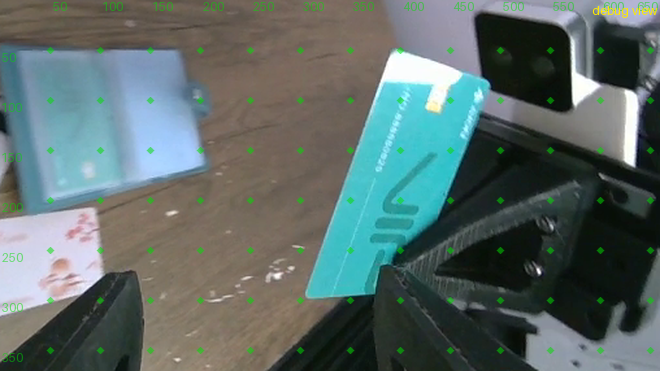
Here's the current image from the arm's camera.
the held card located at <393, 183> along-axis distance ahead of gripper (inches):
2.9
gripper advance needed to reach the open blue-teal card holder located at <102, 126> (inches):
9.6
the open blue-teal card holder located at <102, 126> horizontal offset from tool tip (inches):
left by 4.2
